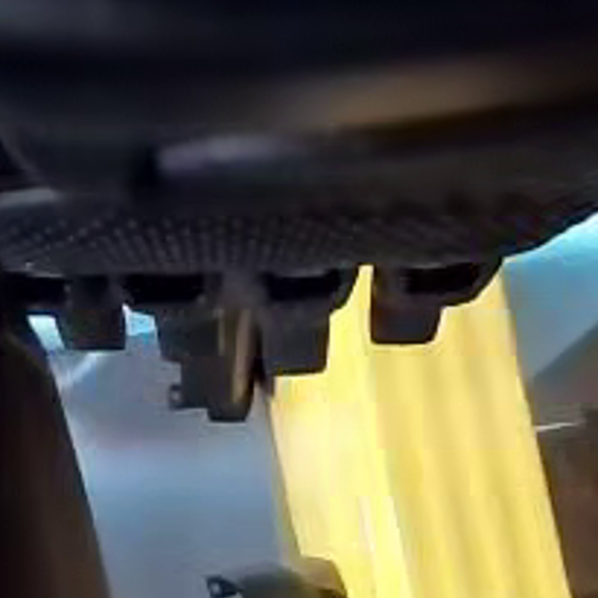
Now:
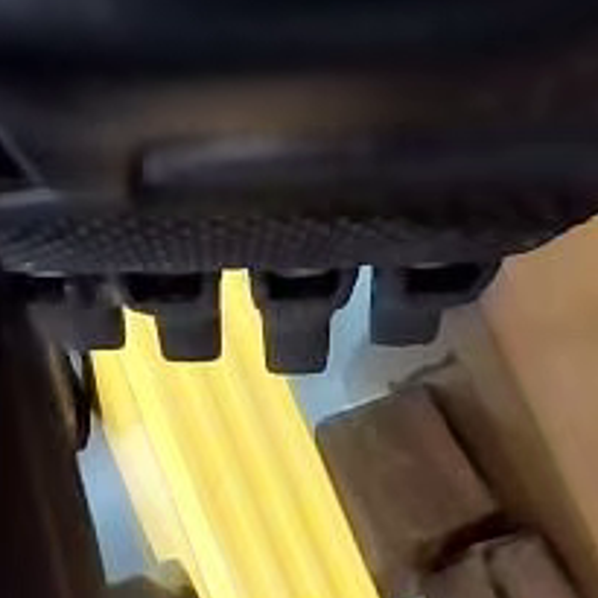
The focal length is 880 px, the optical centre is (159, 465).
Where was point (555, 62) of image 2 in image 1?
on the gripper
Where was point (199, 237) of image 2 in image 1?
on the gripper
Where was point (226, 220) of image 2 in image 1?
on the gripper
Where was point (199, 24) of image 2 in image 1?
on the gripper
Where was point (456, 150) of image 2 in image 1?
on the gripper
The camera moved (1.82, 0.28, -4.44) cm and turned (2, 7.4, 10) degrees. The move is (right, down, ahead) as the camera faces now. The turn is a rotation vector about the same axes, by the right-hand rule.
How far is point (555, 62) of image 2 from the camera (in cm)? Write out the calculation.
Same point in image 1: it moves with the camera, so can't triangulate
Depth ≈ 4.9 cm
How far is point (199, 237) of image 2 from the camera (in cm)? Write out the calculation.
Same point in image 1: it moves with the camera, so can't triangulate
Depth ≈ 7.2 cm
